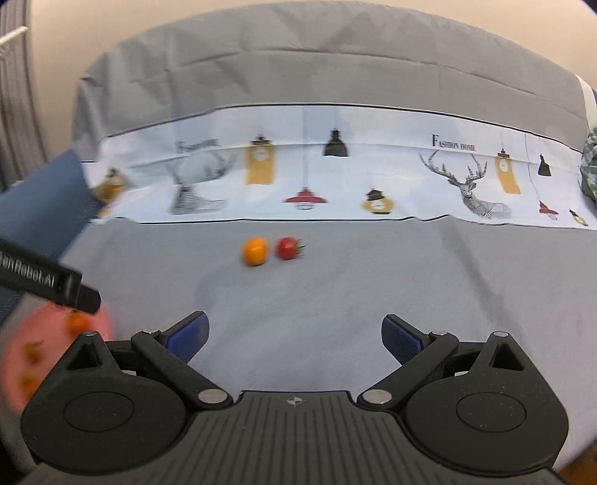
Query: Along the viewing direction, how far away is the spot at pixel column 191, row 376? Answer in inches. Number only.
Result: 2.5
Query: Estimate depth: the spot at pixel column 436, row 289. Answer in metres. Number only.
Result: 0.328
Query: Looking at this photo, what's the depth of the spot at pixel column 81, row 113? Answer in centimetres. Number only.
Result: 49.9
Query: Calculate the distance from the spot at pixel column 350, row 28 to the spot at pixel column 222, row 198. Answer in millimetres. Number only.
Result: 483
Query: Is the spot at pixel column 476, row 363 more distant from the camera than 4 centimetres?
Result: Yes
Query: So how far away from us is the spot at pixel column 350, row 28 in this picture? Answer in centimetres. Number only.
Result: 47.4
